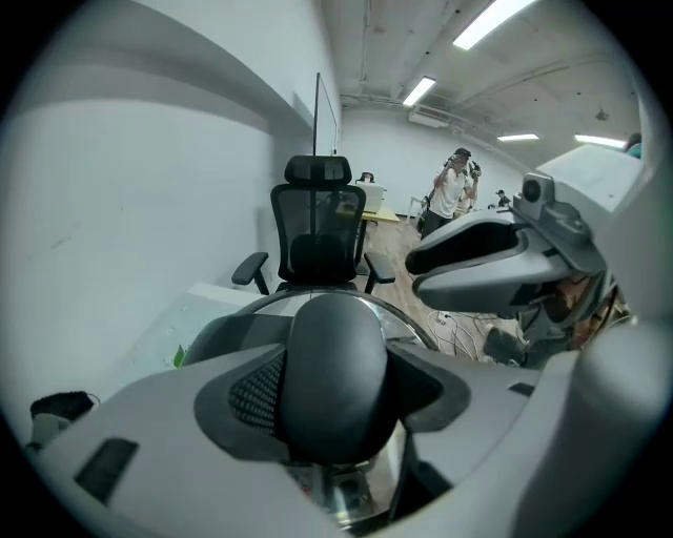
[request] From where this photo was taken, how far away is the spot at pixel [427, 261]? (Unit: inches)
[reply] Approx. 5.0 inches.
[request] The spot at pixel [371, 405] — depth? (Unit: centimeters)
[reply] Approx. 7.5 centimeters.
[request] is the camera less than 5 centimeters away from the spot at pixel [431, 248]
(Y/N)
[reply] N.
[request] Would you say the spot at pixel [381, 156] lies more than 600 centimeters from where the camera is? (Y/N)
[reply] N.
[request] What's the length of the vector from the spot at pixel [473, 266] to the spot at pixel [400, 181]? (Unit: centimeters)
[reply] Approx. 482.8 centimeters.
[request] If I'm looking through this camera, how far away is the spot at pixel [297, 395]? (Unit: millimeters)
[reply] Approx. 78 millimeters.
